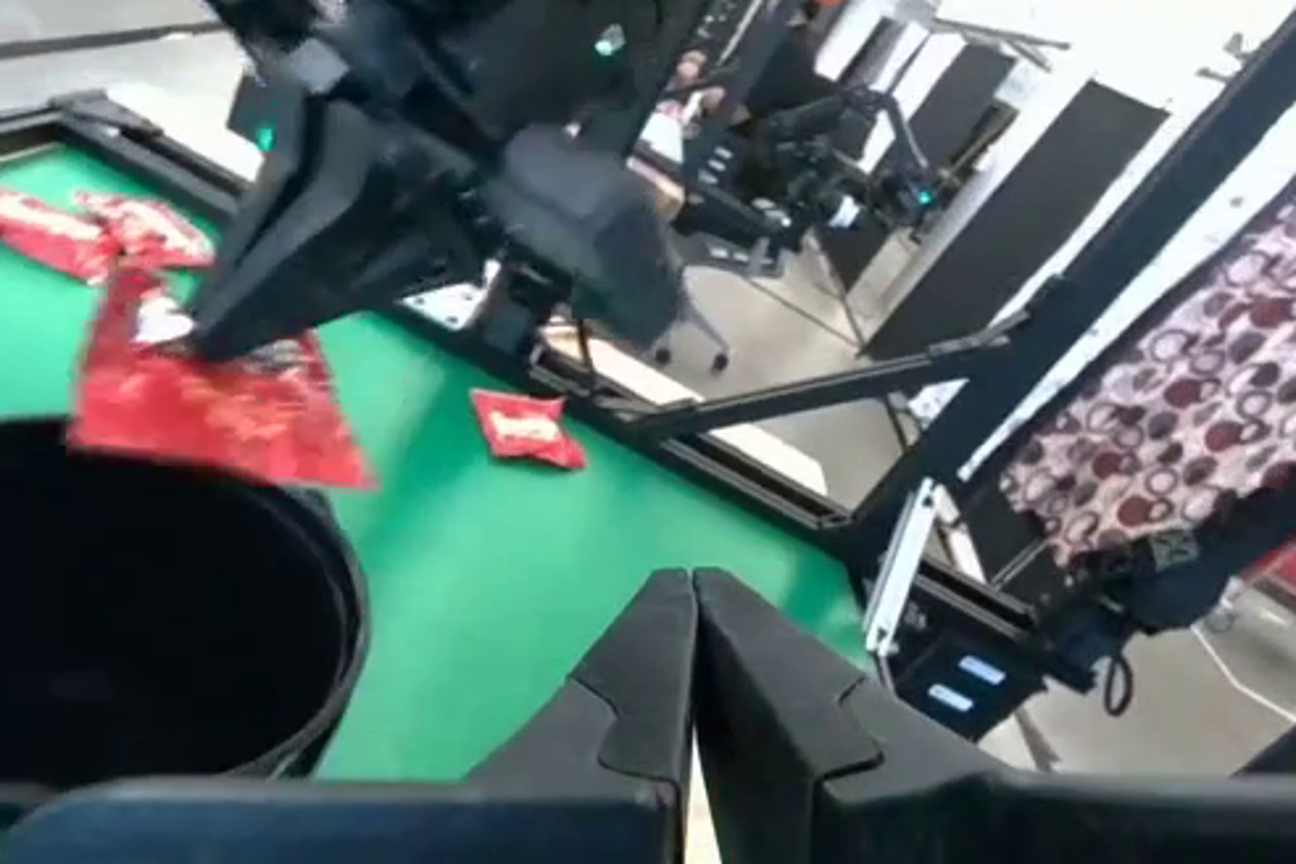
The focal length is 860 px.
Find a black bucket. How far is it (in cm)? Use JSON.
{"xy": [77, 617], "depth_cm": 32.3}
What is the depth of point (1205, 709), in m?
3.282
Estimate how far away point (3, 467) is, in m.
0.273
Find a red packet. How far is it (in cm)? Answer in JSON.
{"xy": [241, 414], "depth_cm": 22.2}
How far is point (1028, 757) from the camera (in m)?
2.382
